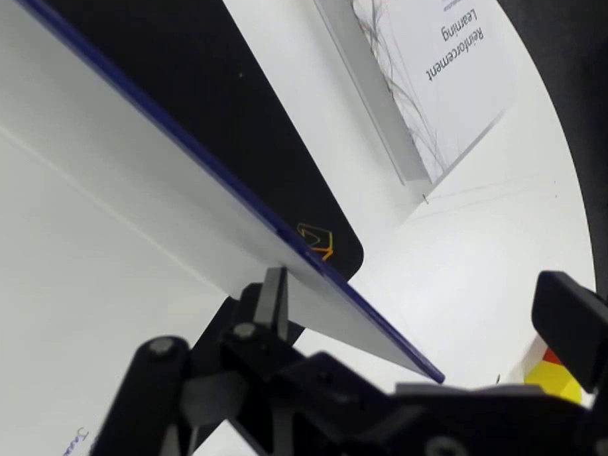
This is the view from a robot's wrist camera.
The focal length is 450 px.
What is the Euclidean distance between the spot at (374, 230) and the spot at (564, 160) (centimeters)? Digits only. 38.6
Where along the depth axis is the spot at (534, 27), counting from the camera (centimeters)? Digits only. 189.1
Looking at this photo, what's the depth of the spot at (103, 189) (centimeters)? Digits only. 26.5
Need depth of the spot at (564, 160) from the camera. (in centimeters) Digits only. 64.6
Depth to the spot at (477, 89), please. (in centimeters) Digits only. 45.7
